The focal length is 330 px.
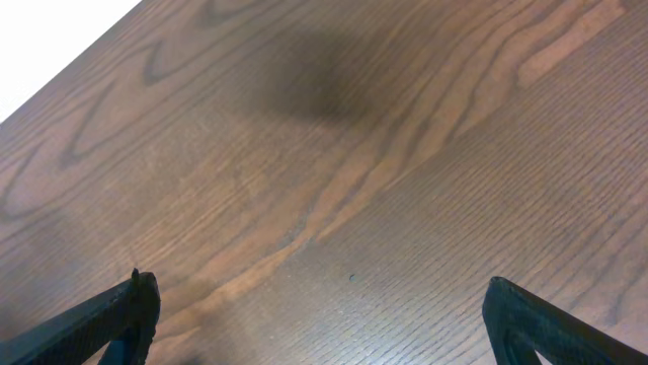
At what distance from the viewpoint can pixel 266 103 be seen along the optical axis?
13.00 inches

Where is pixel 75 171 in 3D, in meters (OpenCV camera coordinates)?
(-0.280, -0.010, 0.370)

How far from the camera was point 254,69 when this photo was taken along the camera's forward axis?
1.113 feet

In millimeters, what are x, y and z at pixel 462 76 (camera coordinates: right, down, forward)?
(126, -93, 292)

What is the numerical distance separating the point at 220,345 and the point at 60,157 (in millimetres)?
286

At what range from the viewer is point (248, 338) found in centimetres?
30.0

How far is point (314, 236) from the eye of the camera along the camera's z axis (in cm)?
30.0

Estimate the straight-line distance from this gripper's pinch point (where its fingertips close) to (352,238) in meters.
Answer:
0.200

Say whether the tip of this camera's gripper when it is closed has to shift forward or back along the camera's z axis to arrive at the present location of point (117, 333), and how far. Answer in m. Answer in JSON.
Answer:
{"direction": "back", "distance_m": 0.017}

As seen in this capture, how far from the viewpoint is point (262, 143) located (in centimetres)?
32.5

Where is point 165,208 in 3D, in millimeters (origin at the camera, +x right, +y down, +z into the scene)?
(-161, 28, 338)

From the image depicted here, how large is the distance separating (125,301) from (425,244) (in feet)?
0.794

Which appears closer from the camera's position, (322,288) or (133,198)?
(322,288)

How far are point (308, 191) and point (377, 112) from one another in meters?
0.097

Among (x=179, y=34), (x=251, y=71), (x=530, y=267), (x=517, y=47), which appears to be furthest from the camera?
(x=179, y=34)

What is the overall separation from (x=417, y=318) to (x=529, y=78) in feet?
0.736

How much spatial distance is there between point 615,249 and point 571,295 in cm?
4.7

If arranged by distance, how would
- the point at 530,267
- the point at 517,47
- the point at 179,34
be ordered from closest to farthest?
the point at 530,267, the point at 517,47, the point at 179,34

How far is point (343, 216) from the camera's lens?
0.297 meters

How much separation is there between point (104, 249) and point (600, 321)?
45.3cm

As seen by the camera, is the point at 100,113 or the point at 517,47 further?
the point at 100,113

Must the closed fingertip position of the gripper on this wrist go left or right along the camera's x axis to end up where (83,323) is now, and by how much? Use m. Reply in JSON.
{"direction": "left", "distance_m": 0.048}

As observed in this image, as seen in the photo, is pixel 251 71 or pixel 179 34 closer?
pixel 251 71

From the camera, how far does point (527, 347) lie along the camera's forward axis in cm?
8.2

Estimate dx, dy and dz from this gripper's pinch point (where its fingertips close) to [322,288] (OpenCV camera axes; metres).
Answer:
(0.001, 0.060, 0.197)

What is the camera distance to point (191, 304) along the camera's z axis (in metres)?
0.317

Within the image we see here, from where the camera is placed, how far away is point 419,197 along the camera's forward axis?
0.934 ft
